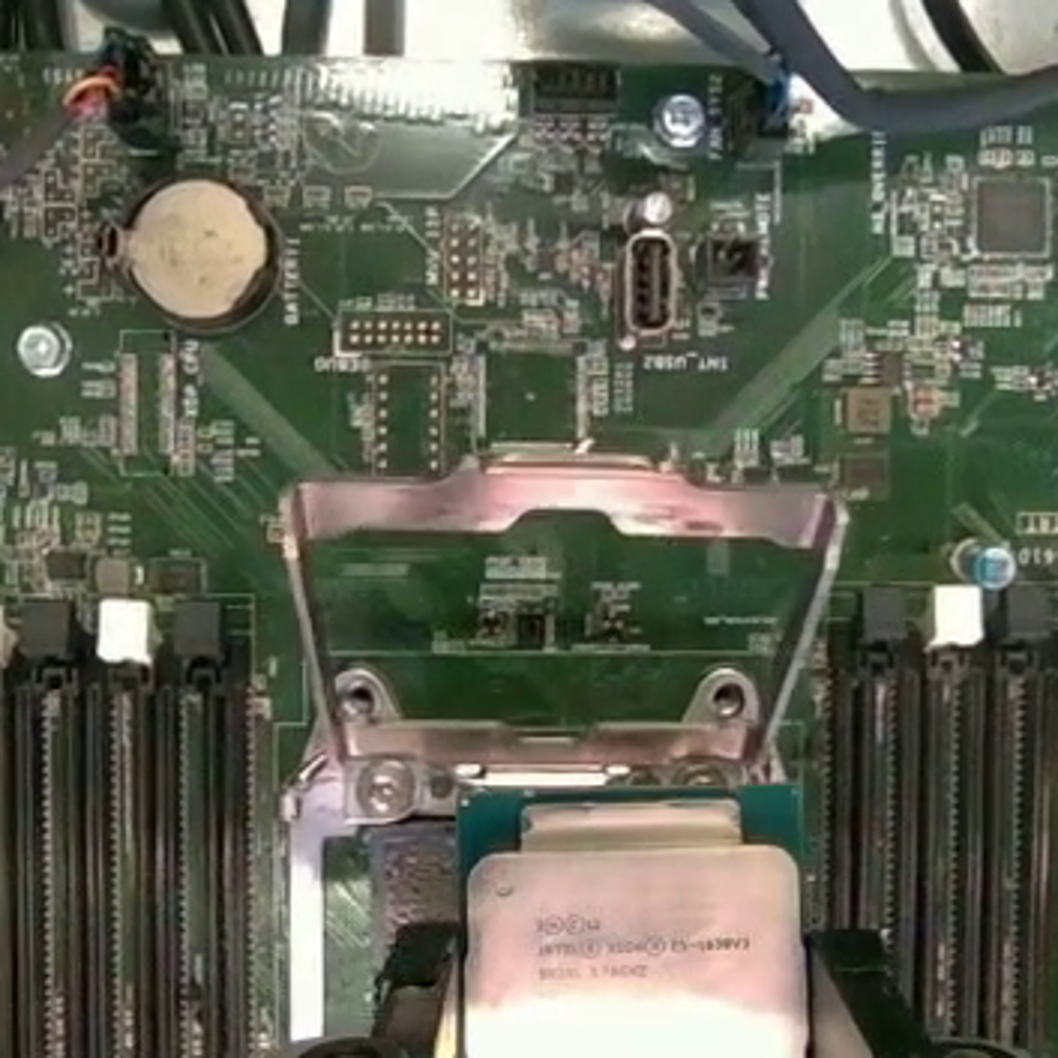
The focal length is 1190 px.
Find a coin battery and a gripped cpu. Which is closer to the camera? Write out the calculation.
Coin battery: at (193, 256), depth ≈ 17.1 cm
Gripped cpu: at (627, 1020), depth ≈ 14.7 cm
Depths: 14.7 < 17.1
Closer: gripped cpu
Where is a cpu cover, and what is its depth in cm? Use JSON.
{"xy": [552, 508], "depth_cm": 18.0}
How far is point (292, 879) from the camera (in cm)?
17.7
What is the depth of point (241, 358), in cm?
17.8
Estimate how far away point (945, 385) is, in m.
0.183
